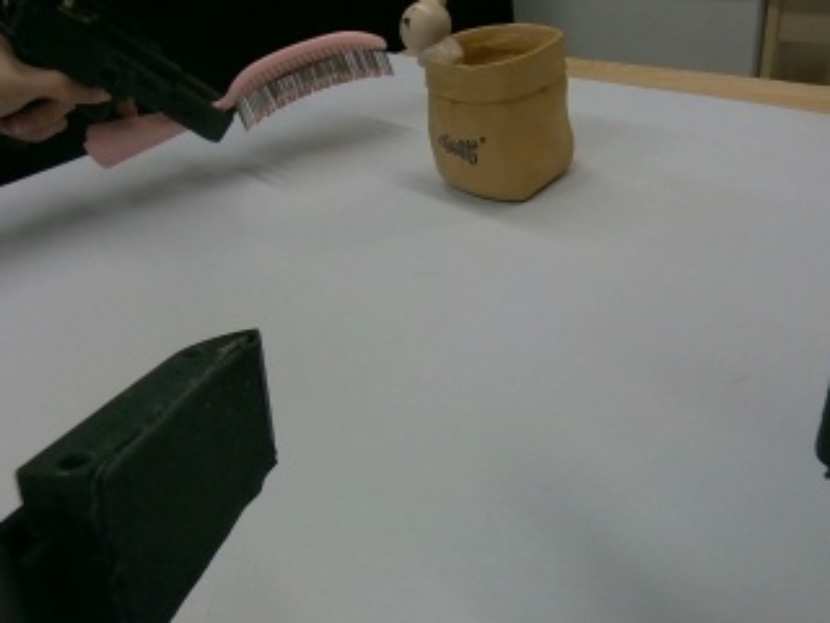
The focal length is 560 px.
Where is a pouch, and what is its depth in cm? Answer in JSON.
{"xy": [504, 118], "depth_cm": 28.5}
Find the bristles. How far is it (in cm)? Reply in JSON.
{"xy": [312, 76], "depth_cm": 39.0}
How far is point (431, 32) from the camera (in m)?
0.285
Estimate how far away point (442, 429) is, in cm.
20.1
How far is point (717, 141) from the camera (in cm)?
33.4
